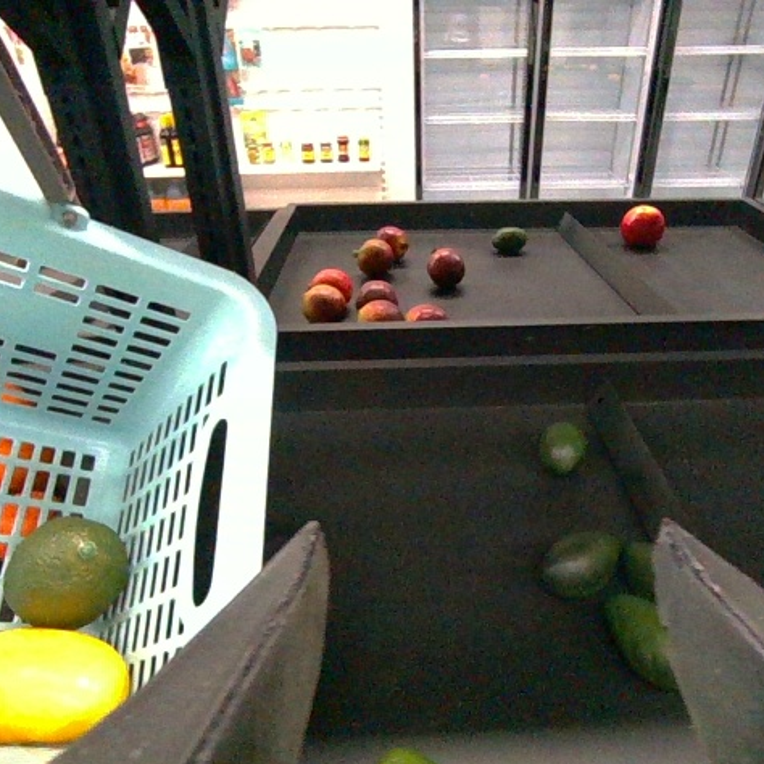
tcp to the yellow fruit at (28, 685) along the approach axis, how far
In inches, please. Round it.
5in
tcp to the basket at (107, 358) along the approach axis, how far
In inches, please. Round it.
13in
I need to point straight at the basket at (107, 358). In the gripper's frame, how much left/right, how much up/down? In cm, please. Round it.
23cm left; 13cm down
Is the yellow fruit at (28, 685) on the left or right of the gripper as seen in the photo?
Left
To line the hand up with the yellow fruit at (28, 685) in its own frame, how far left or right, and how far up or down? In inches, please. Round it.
9in left; 9in down
